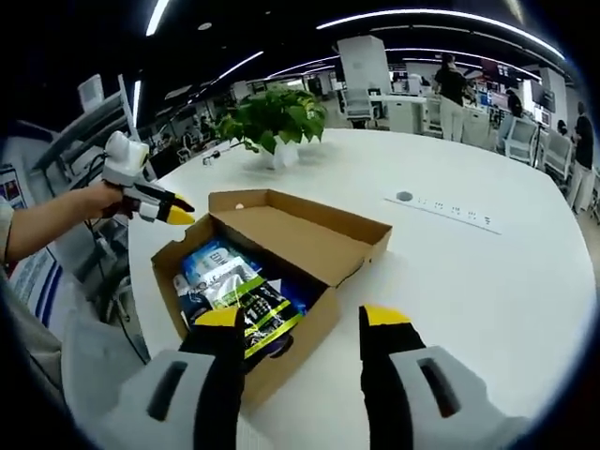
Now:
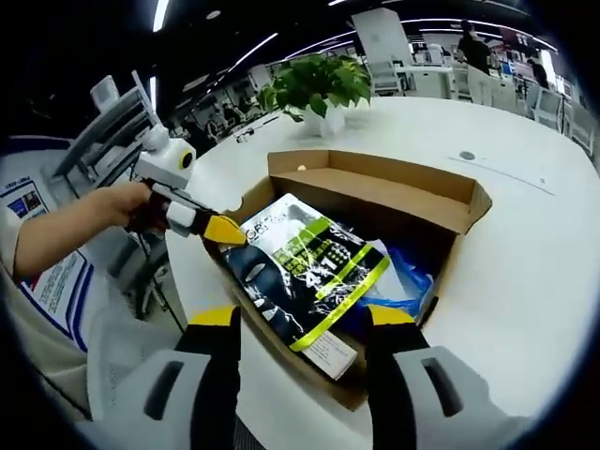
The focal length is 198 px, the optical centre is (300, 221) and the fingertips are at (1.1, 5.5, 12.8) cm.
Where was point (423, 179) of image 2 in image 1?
[344, 224]
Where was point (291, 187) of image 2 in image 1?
[225, 226]
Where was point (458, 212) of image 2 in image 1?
[354, 260]
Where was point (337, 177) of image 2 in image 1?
[265, 219]
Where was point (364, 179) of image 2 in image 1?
[290, 223]
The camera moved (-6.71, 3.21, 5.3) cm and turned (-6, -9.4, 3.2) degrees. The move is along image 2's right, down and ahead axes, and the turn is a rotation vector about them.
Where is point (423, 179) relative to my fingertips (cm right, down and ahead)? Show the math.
In image 1: (344, 224)
Lens distortion: too large to triangulate
Depth by eye ≈ 26.5 cm
Right of the camera ≈ 19.4 cm
Down from the camera ≈ -6.7 cm
Offset = (right, down, depth) - fingertips = (19.4, -6.7, 26.5) - (1.1, 5.5, 12.8) = (18.3, -12.2, 13.7) cm
Is that point where the fingertips would close? no
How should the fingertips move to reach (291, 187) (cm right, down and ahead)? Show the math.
In image 1: (225, 226)
Lens distortion: too large to triangulate
Depth by eye ≈ 29.5 cm
Right of the camera = (x - centre x) · depth / focal length = (291 - 300) · 29.5 / 198 = -1.3 cm
Down from the camera = (y - centre y) · depth / focal length = (187 - 221) · 29.5 / 198 = -5.1 cm
Offset = (right, down, depth) - fingertips = (-1.3, -5.1, 29.5) - (1.1, 5.5, 12.8) = (-2.4, -10.6, 16.7) cm
Is that point where the fingertips would close? no
